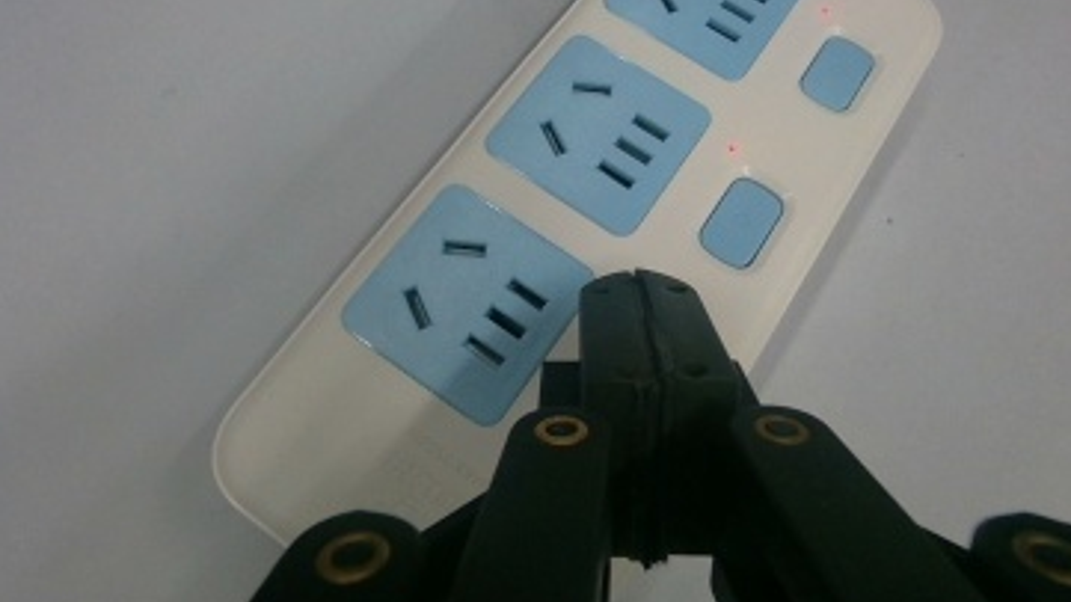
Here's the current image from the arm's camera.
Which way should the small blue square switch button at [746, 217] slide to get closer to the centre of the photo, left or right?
Left.
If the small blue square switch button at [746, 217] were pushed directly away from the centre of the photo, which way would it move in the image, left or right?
Right.
